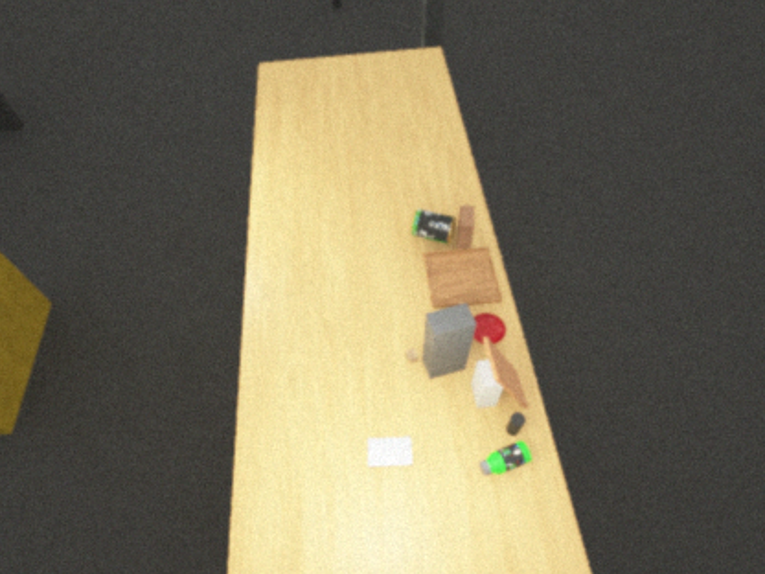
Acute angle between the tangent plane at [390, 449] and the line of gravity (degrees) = 90
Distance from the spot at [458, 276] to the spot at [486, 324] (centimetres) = 16
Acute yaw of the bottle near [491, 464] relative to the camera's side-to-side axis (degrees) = 22
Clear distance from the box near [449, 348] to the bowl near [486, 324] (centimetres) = 4
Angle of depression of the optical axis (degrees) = 55
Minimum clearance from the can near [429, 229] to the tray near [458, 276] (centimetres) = 2
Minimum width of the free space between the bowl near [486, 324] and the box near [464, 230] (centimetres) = 21
